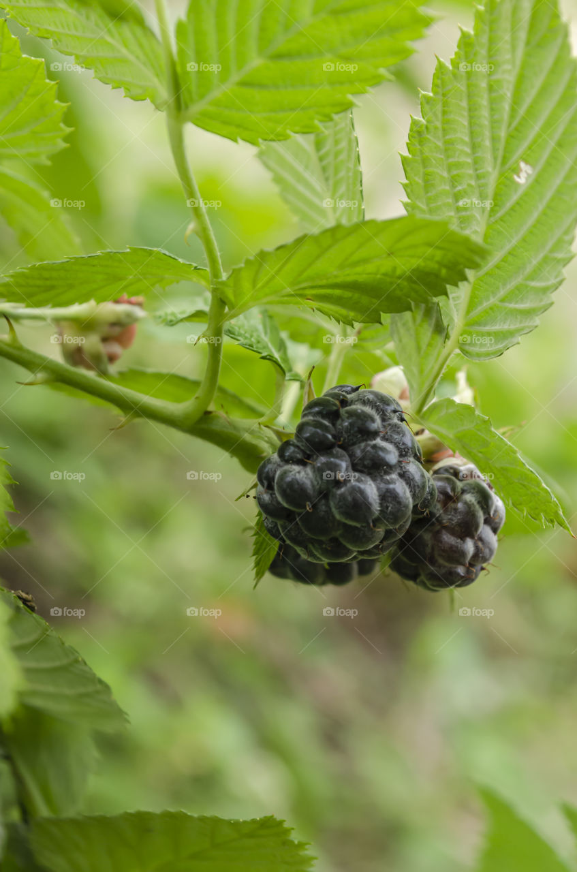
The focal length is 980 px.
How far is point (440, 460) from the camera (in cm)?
9.5
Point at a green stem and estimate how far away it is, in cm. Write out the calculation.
Location: (445, 353)
Edges: (418, 414), (471, 282)
Span in the image = √((471 − 418)² + (414 − 282)²) = 142 px
Real span ≈ 1.3 cm
Distance = focal length × real span ÷ span in the image = 980 × 1.3 ÷ 142 = 9.0 cm
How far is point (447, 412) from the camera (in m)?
0.085
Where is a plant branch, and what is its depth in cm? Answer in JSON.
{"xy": [336, 357], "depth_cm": 10.2}
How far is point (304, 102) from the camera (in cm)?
7.9
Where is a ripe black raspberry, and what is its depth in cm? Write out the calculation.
Location: (342, 486)
Edges: (298, 580), (385, 395)
Span in the image = √((385 − 298)² + (580 − 395)²) = 204 px
Real span ≈ 1.7 cm
Distance = focal length × real span ÷ span in the image = 980 × 1.7 ÷ 204 = 8.2 cm
